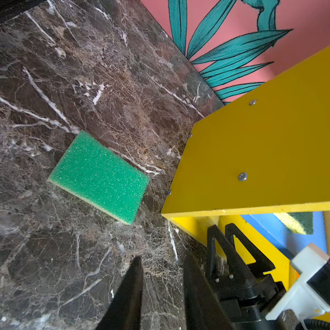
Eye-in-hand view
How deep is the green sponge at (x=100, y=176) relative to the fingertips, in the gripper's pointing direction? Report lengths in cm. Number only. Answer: 14.0
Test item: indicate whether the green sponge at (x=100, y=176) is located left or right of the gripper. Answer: left
